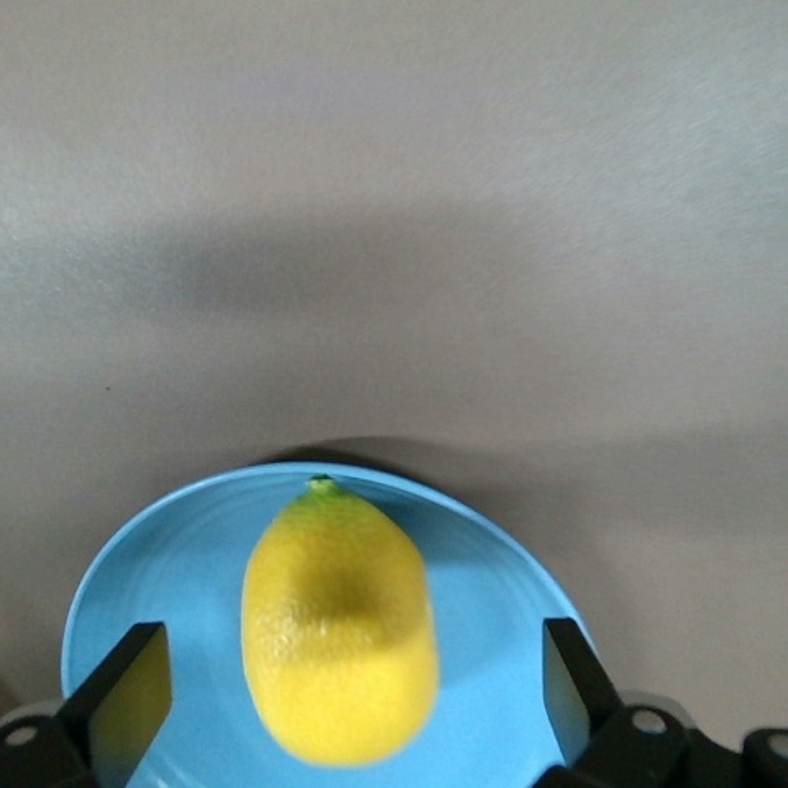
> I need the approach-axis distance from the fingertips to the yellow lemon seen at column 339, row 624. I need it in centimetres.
About 1.5 cm along the axis.
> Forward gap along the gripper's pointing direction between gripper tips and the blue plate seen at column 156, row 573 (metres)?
About 0.072 m, forward only.
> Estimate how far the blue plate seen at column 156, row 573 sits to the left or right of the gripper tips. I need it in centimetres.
About 7.9 cm left, I think.
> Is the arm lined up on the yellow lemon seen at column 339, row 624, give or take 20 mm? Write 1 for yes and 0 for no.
1
